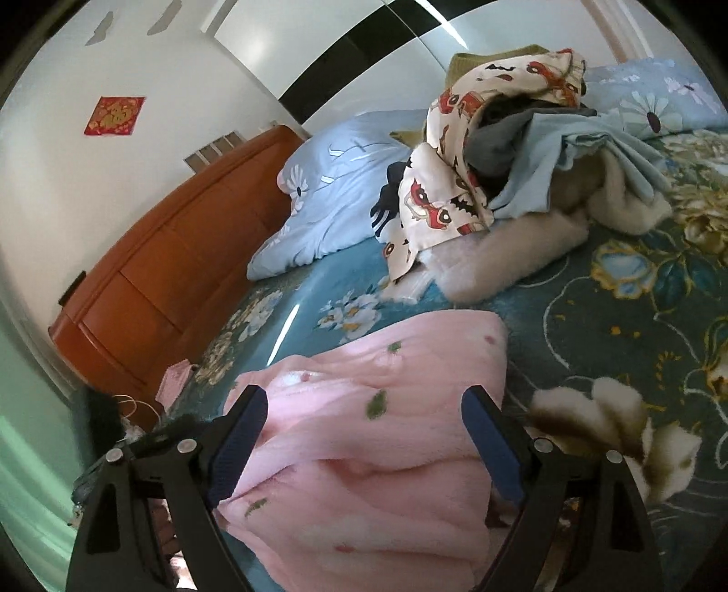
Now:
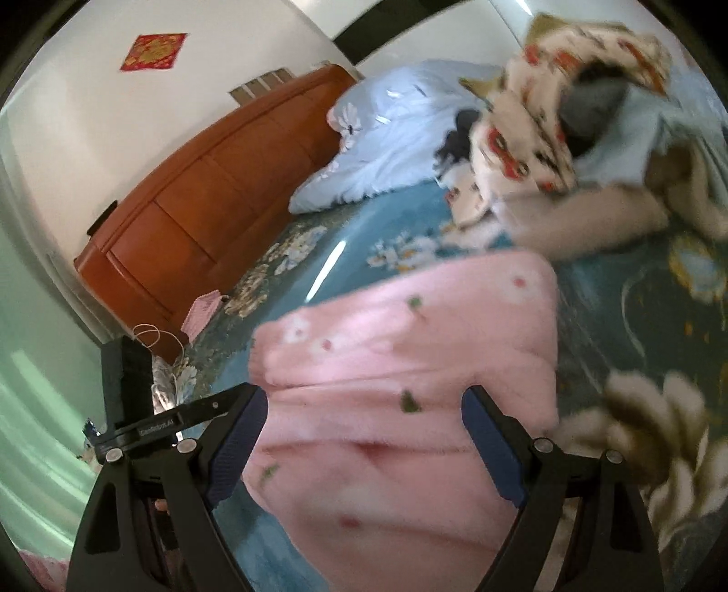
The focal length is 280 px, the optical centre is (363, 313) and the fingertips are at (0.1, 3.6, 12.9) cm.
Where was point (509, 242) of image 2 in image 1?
[438, 289]
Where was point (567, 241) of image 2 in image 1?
[489, 278]
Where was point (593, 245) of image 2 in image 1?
[511, 276]
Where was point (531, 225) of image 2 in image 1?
[457, 269]
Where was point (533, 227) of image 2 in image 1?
[459, 270]
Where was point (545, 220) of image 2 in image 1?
[469, 262]
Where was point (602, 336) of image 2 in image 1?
[525, 359]
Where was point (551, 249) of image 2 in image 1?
[476, 289]
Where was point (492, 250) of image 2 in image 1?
[424, 299]
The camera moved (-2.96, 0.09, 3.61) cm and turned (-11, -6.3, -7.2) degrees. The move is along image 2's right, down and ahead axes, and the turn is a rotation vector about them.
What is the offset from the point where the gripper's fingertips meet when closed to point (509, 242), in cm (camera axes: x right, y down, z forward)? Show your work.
Same point in image 1: (438, 289)
Lens distortion: too large to triangulate
Depth by eye ≈ 27.9 cm
Right of the camera ≈ 16.6 cm
Down from the camera ≈ -8.1 cm
Offset = (right, down, depth) - fingertips = (16.6, -8.1, 27.9) - (0.1, 3.6, 12.9) = (16.5, -11.7, 15.0) cm
Between the fingers? no
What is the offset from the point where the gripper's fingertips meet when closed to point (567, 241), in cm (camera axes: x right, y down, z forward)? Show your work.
Same point in image 1: (489, 278)
Lens distortion: too large to triangulate
Depth by eye ≈ 20.0 cm
Right of the camera ≈ 18.7 cm
Down from the camera ≈ -6.6 cm
Offset = (right, down, depth) - fingertips = (18.7, -6.6, 20.0) - (0.1, 3.6, 12.9) = (18.6, -10.2, 7.1) cm
Between the fingers? no
